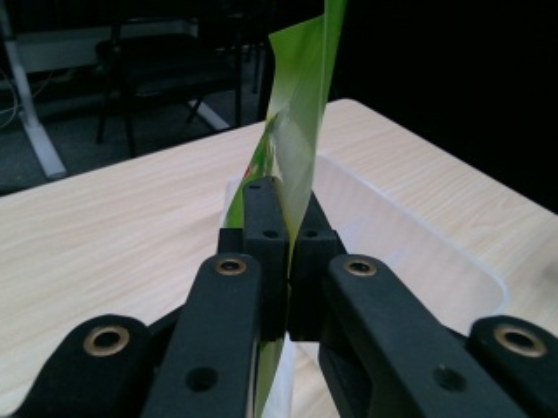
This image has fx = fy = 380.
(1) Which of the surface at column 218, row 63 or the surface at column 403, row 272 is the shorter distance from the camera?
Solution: The surface at column 403, row 272.
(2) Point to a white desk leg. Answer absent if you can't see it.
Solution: column 34, row 126
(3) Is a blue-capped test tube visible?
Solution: No.
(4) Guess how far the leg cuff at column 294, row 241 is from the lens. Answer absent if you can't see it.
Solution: absent
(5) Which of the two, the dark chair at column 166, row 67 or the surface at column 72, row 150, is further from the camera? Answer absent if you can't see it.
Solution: The surface at column 72, row 150.
